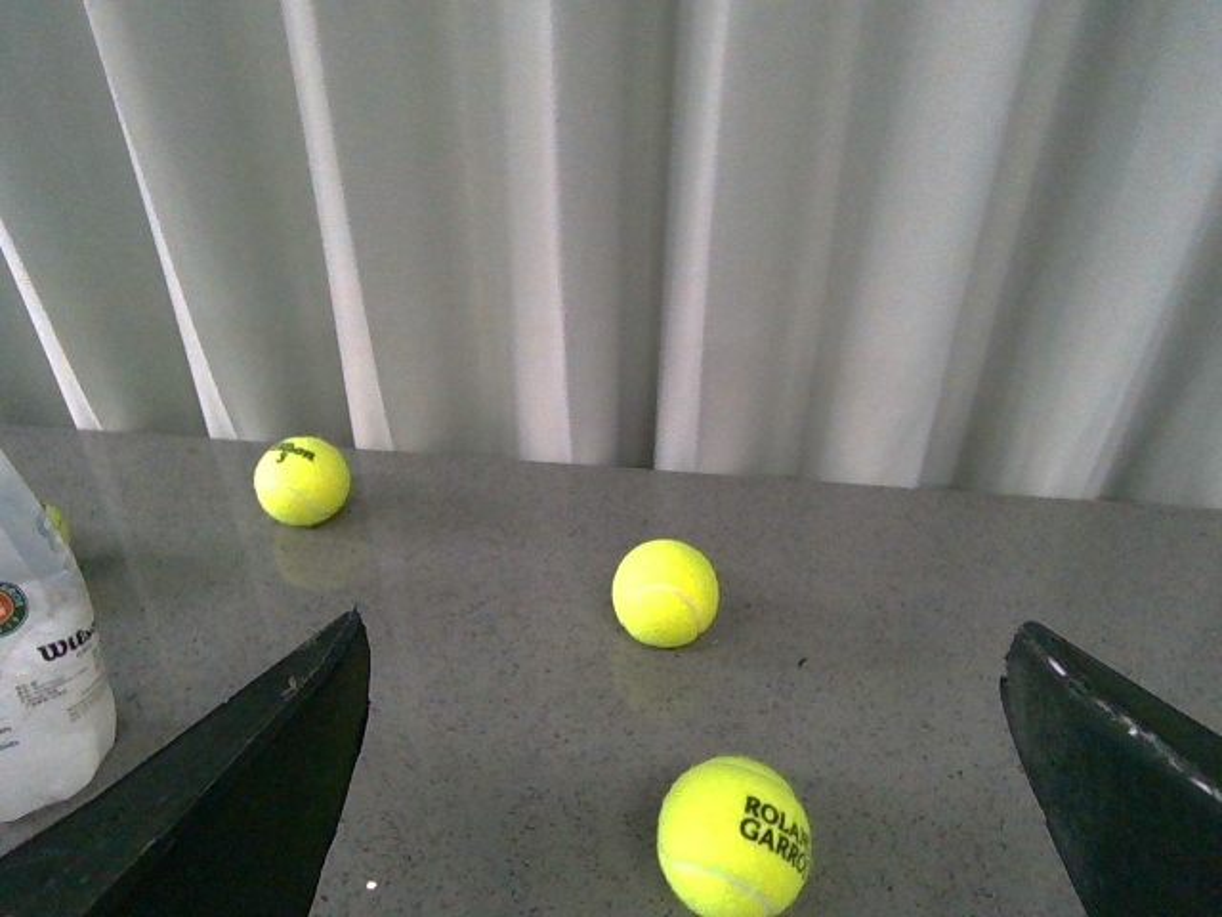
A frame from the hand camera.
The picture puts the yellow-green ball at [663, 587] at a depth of 45.3 cm.
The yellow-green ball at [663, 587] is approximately 6.5 cm in width.
